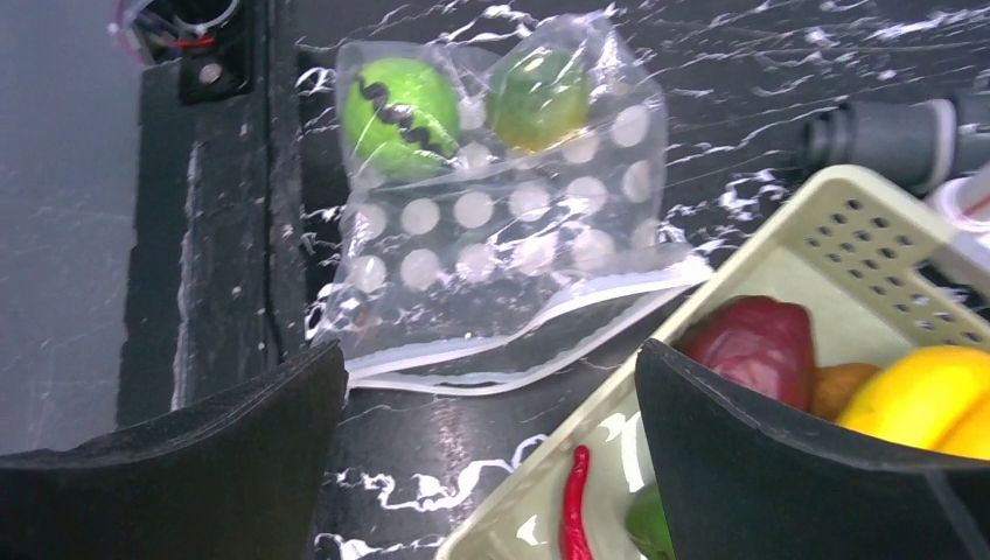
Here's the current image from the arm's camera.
Turn this photo upside down. Is the gripper then to the right or left of the yellow banana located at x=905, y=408?
1. right
2. left
1.
Pushing the yellow banana leftward: does that bring it nearer the image centre?
1. no
2. yes
2.
